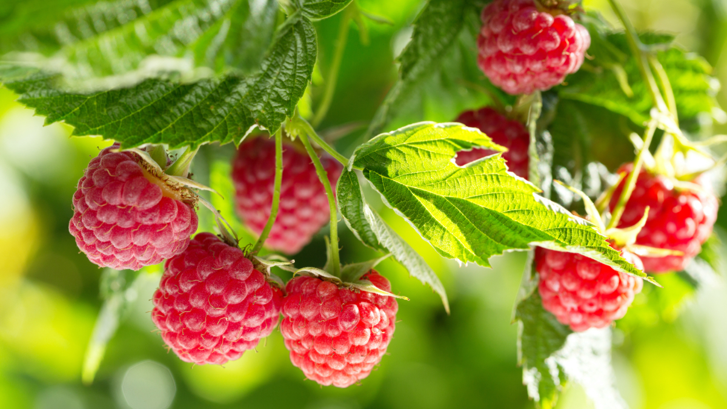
Let me check the distance from the green stem located at (331,203) to the spot at pixel (214,275). [centimeters] Spell it out.
Two centimetres.
Let me check the distance from the raspberry located at (214,303) to the small green leaflet located at (471,199). [centimeters] Spell it out.
Four centimetres.
Let me check the distance from the spot at pixel (589,88) to the spot at pixel (136,13). [centimeters] Spell it out.
Ten centimetres.
does the spot at pixel (589,88) sit further than 10 centimetres away from the lens
(Y/N)
Y.
Who's closer to the camera, the spot at pixel (136,13) or the raspberry located at (214,303)?
The spot at pixel (136,13).
What depth does the camera see the green stem located at (331,203) at, in centimeters? Spell it out.
Eleven centimetres.
So how far away from us is the spot at pixel (214,275) in this picture, in centimeters? Spell it out.
Eleven centimetres.
